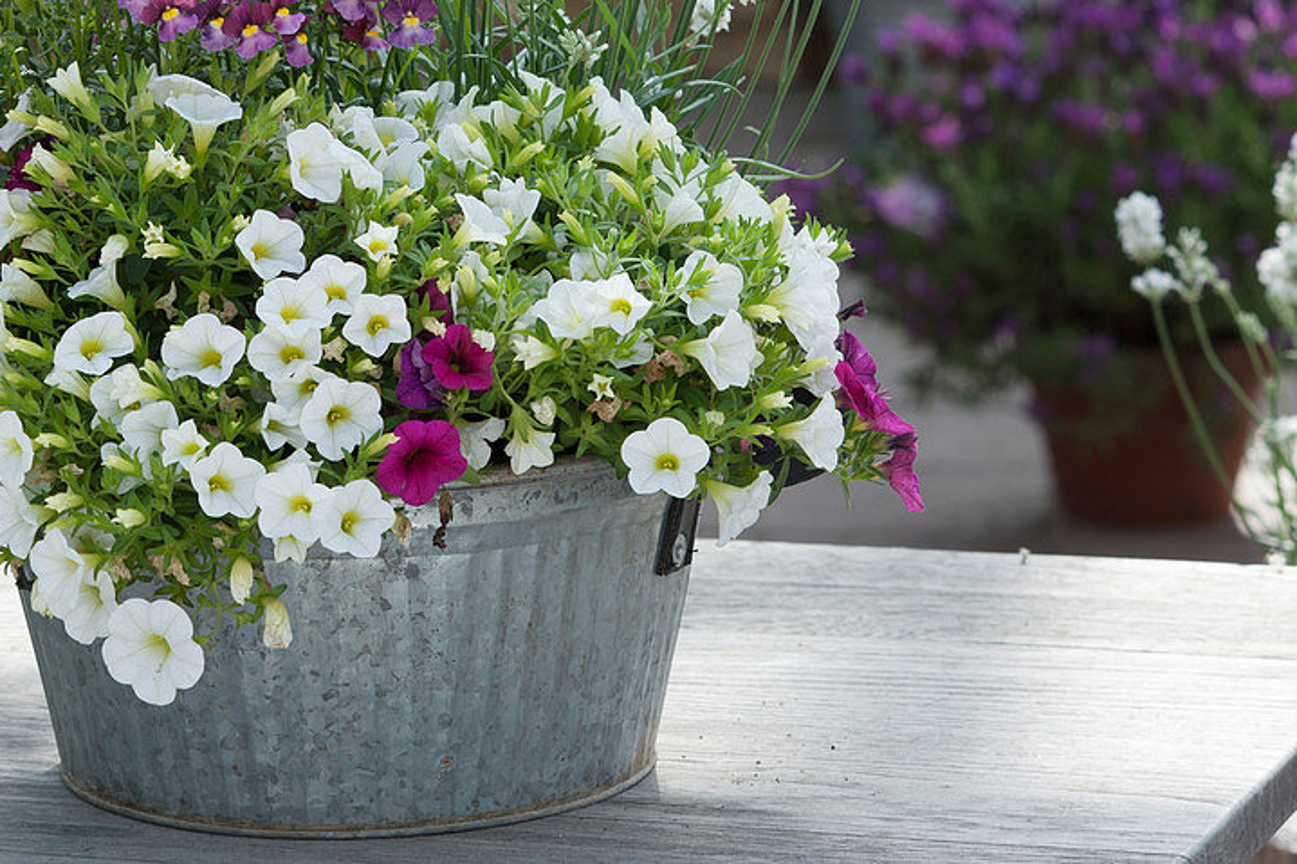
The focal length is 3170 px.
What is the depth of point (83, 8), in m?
1.04
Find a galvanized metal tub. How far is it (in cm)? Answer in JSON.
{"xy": [404, 680], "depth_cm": 103.2}
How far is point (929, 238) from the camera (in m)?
2.90
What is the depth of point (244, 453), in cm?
99.5
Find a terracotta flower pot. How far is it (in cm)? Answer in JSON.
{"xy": [1149, 439], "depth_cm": 280.2}
